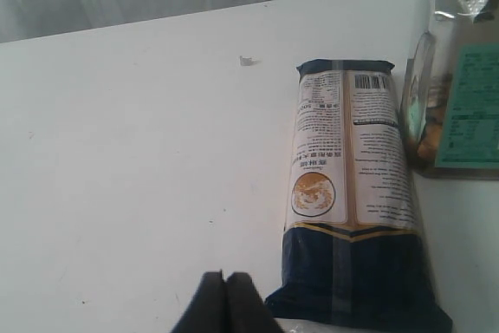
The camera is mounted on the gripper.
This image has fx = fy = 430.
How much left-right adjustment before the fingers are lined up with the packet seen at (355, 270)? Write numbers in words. Right by seven centimetres
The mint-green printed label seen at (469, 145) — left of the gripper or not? No
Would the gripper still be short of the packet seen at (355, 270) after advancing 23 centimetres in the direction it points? No
